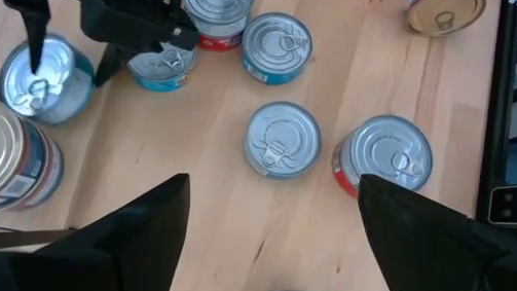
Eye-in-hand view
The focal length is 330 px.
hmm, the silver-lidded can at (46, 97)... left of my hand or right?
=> left
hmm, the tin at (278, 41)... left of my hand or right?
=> right
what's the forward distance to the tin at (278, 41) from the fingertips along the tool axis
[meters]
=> 0.322 meters
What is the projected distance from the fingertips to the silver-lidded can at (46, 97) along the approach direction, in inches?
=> 7.9 inches
